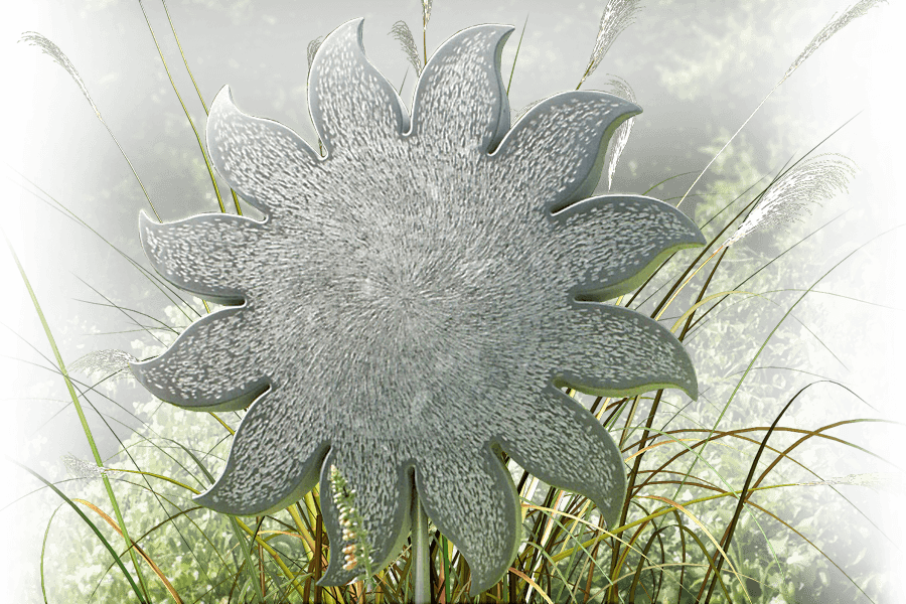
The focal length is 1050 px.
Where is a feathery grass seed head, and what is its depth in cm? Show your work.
Location: (796, 193)
Opposite edges: (719, 248), (849, 159)
Span in pixels = √((849 − 719)² + (248 − 159)²) = 158 px
Actual span ≈ 21.0 cm
Distance from the camera = focal length × actual span ÷ span in pixels = 1050 × 21.0 ÷ 158 = 139.6 cm
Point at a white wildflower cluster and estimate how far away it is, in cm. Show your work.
Location: (351, 526)
Opposite edges: (333, 465), (365, 582)
Span in pixels = √((365 − 333)² + (582 − 465)²) = 121 px
Actual span ≈ 14.0 cm
Distance from the camera = focal length × actual span ÷ span in pixels = 1050 × 14.0 ÷ 121 = 121.5 cm
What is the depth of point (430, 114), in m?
1.254
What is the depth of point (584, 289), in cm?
122.4
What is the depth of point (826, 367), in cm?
206.4
